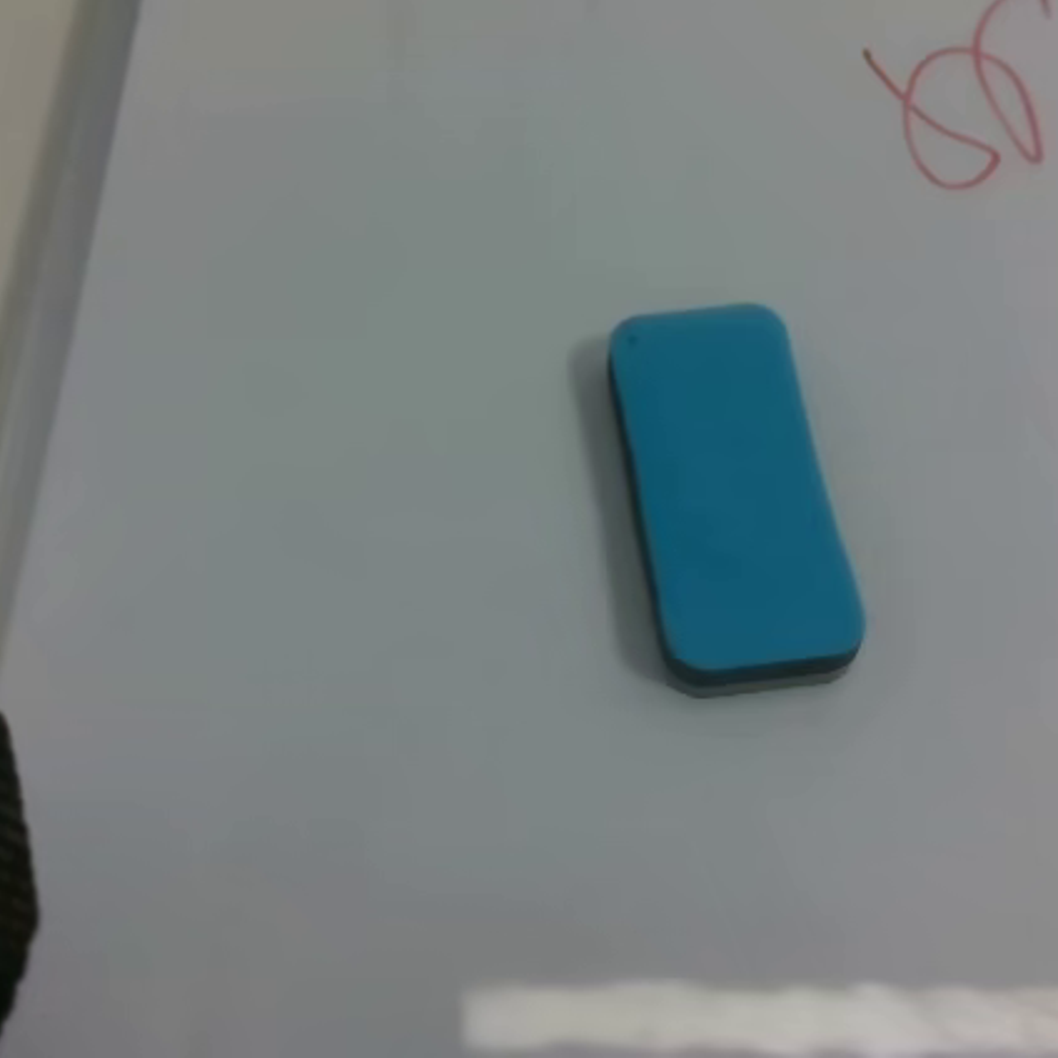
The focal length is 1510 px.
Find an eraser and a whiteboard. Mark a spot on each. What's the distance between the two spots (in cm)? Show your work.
Eraser: at (752, 577), depth ≈ 37.1 cm
Whiteboard: at (363, 764), depth ≈ 36.2 cm
Gap across the image ≈ 10.4 cm
Depth gap = 37.1 − 36.2 = 0.9 cm
Total distance = √(gap across the image² + depth gap²) = √(10.4² + 0.9²) = 10.4 cm
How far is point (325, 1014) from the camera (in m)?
0.33
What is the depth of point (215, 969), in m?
0.33
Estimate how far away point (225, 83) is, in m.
0.47
